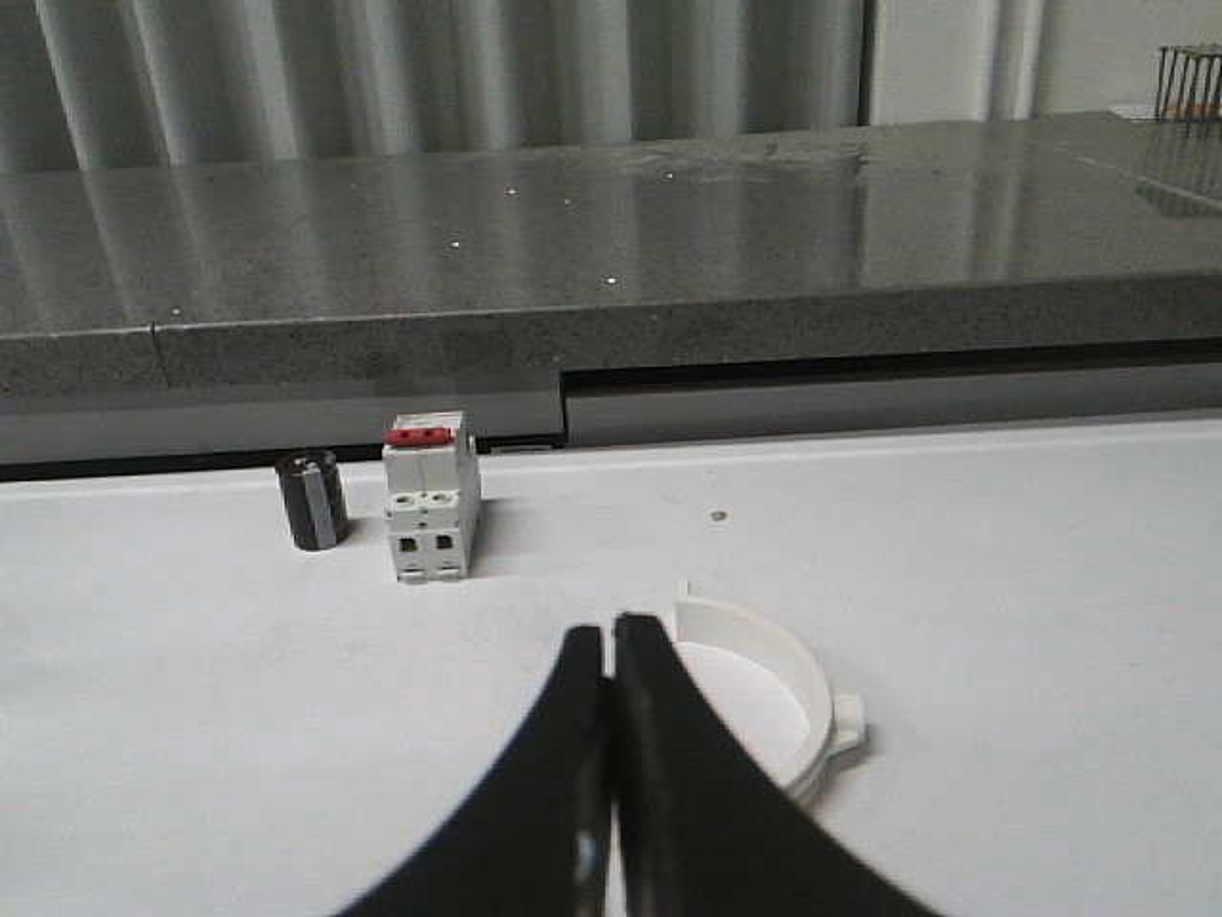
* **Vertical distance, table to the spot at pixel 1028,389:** 21 millimetres
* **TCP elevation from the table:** 185 millimetres
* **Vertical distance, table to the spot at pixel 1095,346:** 42 millimetres
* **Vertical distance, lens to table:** 266 millimetres
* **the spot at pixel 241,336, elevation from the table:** 88 millimetres
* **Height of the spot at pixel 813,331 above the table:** 71 millimetres
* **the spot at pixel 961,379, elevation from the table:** 30 millimetres
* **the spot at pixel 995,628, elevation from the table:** 0 millimetres
